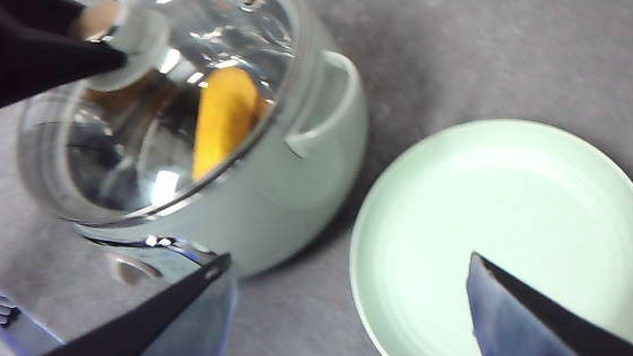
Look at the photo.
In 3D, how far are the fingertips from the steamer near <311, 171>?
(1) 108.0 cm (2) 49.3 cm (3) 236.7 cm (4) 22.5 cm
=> 4
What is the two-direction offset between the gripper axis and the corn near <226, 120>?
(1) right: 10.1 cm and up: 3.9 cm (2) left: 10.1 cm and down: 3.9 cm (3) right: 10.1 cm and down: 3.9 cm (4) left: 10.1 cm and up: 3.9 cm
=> 2
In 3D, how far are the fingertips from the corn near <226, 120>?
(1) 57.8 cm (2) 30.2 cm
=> 2
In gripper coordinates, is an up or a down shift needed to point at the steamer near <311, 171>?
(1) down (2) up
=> 1
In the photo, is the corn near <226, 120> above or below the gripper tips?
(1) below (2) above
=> 2
